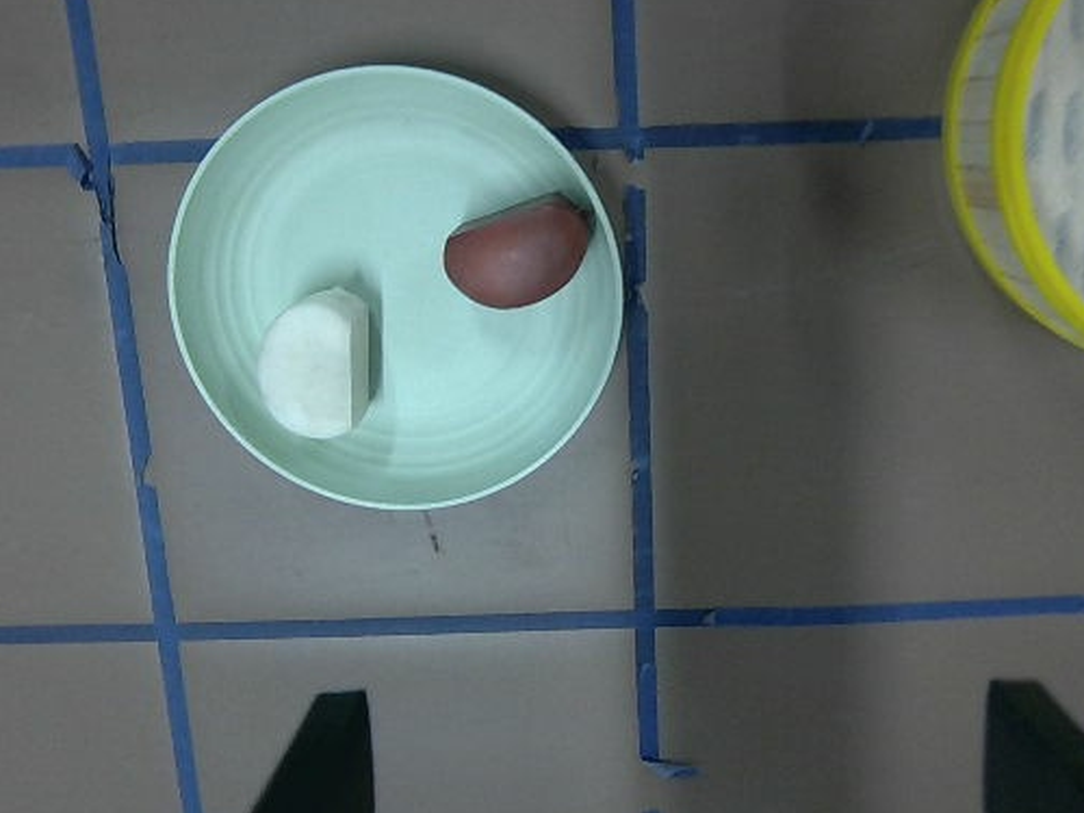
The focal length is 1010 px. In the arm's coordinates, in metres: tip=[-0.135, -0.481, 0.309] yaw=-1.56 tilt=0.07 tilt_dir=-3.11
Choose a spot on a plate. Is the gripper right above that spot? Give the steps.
Plate: pixel (343, 178)
Spot straight below the gripper: (623, 357)
Offset right in the image: about -0.123 m
Offset up in the image: about 0.086 m
Image right, in the arm's axes = (cos(yaw), sin(yaw)) = (cos(-1.56), sin(-1.56)) = (0.011, -1.000)
Image up, in the arm's axes = (-sin(yaw), cos(yaw)) = (1.000, 0.011)
Move = offset right * image right + offset up * image up = -0.123 * (0.011, -1.000) + 0.086 * (1.000, 0.011) = (0.085, 0.124) m
Target = tip + move = (-0.135, -0.481) + (0.085, 0.124) = (-0.050, -0.357) m
Length of the move = sqrt(0.085^2 + 0.124^2) = 0.150 m
Lined up (within 0.02 m)? 0.150 >= 0.02, so no
